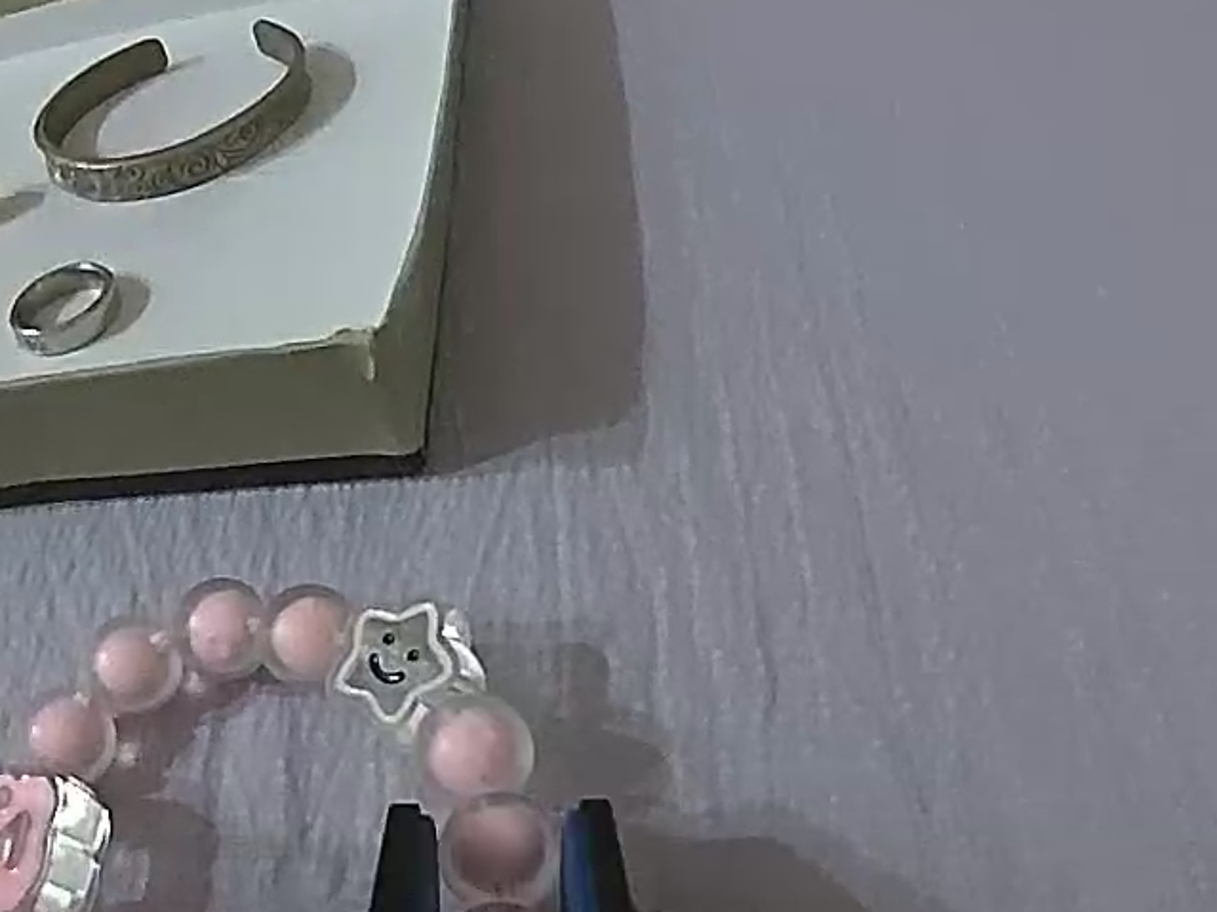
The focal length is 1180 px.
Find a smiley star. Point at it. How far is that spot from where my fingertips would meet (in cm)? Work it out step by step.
Where the fingertips would meet: pixel (508, 871), depth ≈ 12.9 cm
Smiley star: pixel (400, 659), depth ≈ 14.8 cm
Ahead = object depth − fingertip depth = 14.8 − 12.9 = 1.9 cm
Right of the fingertips ≈ -1.3 cm
Down from the fingertips ≈ -2.2 cm
Straight-line distance = √(ahead² + right² + down²) = √(1.9² + (-1.3)² + (-2.2)²) = 3.2 cm
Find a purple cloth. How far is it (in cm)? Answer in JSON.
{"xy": [1172, 377], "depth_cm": 16.8}
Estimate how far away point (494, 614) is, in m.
0.16
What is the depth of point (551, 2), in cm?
27.2
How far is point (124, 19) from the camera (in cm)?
29.6
